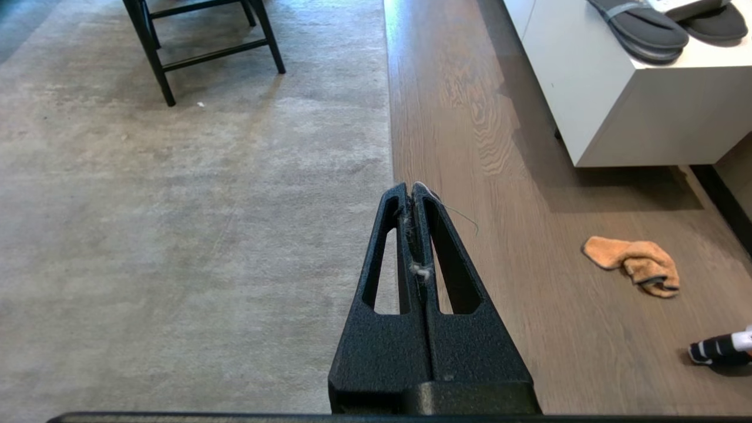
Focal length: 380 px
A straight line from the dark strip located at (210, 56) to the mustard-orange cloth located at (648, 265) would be 55 inches long.
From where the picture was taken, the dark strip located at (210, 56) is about 49 inches away.
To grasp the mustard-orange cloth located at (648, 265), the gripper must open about 4 inches.
